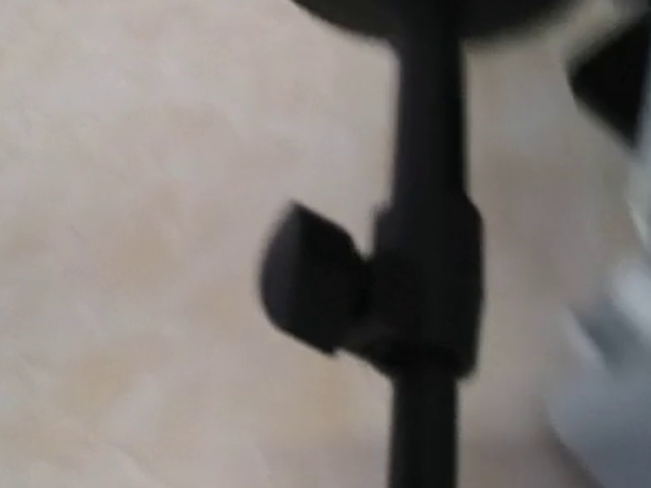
Tell me which of pixel (118, 165) and pixel (484, 168) is more distant from the lens.
1. pixel (118, 165) 2. pixel (484, 168)
1
How far off is pixel (381, 117) from whoever took this picture?
1. 16.3 cm 2. 9.7 cm 3. 27.3 cm
3
What's the range from the camera to pixel (158, 204)?
1. 52.2 cm 2. 29.4 cm
2
Report the depth value at pixel (351, 151).
1. 59.3 cm 2. 129.9 cm 3. 27.1 cm
3
